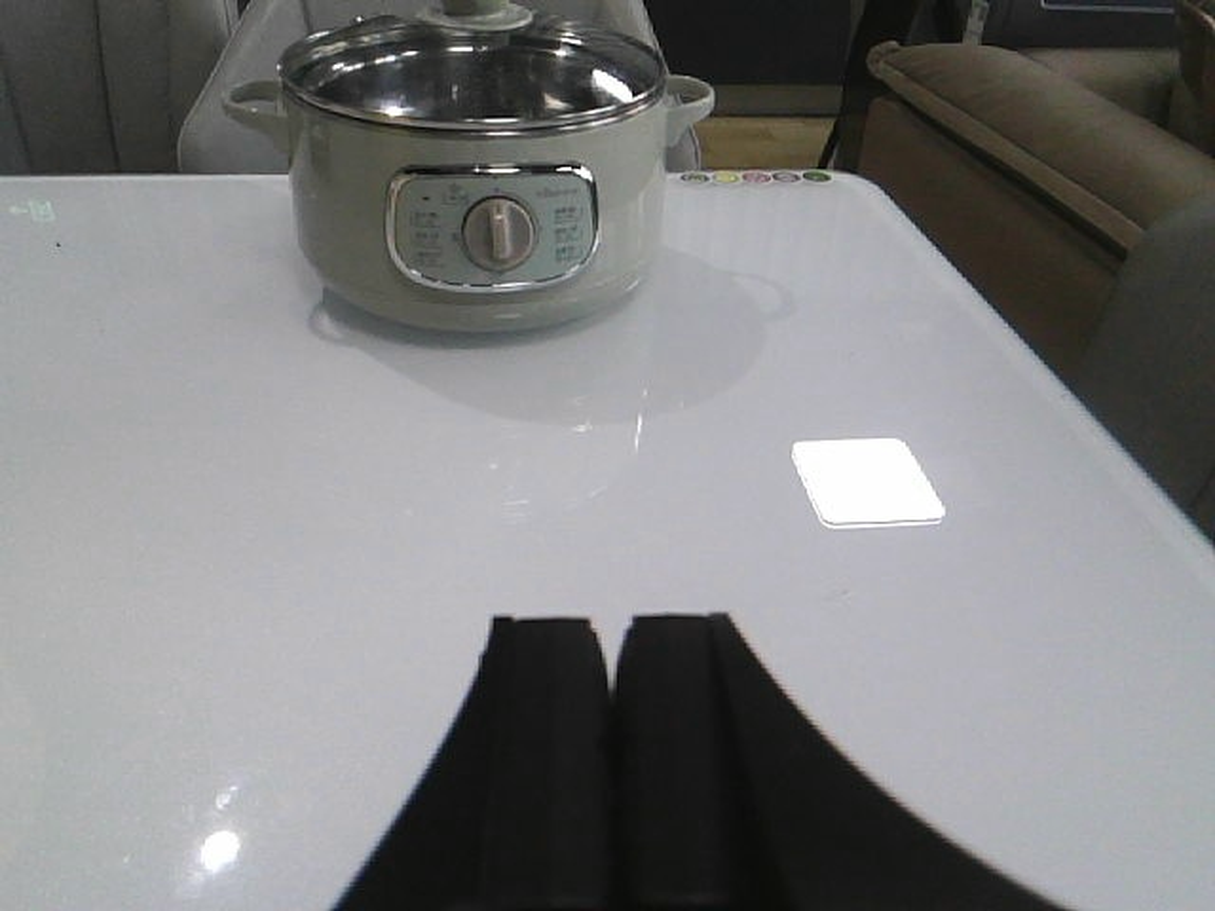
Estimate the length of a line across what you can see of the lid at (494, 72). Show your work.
Actual span: about 23.1 cm
Endpoints: (282, 78), (663, 69)
Apparent span = sqrt((663 - 282)^2 + (78 - 69)^2) = 381 px
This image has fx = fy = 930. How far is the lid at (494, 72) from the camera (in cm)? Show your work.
Depth = focal length * actual span / apparent span = 930 * 23.1 / 381 = 56.4 cm
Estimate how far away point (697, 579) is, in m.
0.432
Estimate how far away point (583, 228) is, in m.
0.544
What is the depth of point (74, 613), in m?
0.401
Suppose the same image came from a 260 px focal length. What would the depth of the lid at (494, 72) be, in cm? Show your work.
Depth = focal length * actual span / apparent span = 260 * 23.1 / 381 = 15.8 cm
